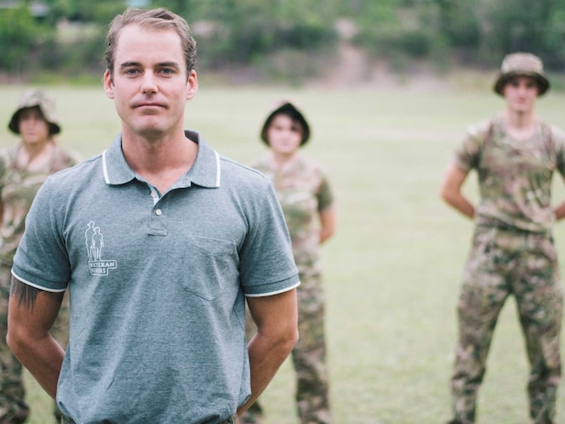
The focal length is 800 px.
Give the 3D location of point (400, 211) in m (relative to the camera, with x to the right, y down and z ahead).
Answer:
(2.18, -0.01, 14.81)

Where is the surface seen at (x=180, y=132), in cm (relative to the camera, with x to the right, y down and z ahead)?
(-32, -25, 251)

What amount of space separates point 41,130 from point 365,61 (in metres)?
63.8

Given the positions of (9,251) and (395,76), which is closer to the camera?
(9,251)

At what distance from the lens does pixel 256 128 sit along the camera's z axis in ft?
88.7

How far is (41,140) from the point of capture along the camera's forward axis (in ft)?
17.0

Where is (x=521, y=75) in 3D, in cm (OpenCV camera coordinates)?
(151, -86, 505)

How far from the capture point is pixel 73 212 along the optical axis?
7.82 feet

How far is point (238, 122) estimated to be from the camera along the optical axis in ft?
94.1

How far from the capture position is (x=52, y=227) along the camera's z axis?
2402 millimetres

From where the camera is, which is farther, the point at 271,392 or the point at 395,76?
the point at 395,76

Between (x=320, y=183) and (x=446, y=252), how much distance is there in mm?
6346

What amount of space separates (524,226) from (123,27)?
324 cm

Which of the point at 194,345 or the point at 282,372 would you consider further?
the point at 282,372

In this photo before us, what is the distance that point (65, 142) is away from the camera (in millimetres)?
21475

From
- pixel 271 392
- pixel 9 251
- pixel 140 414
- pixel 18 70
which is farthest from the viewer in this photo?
pixel 18 70

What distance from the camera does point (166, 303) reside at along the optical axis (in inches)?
92.0

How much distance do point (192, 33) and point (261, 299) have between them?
2.92ft

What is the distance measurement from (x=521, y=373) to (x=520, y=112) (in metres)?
2.71

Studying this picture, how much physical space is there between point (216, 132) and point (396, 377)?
768 inches

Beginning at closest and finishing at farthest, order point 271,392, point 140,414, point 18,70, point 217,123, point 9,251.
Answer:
point 140,414 → point 9,251 → point 271,392 → point 217,123 → point 18,70

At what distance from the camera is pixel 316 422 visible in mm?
5209

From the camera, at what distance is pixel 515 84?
5.12m
